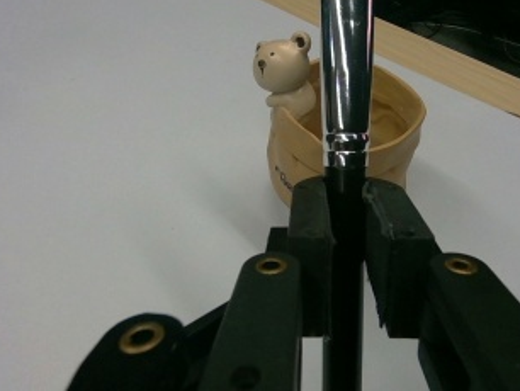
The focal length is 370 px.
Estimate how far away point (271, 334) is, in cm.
5.1
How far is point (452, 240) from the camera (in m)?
0.218
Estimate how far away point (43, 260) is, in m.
0.207
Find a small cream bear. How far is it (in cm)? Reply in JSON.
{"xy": [281, 65], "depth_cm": 16.5}
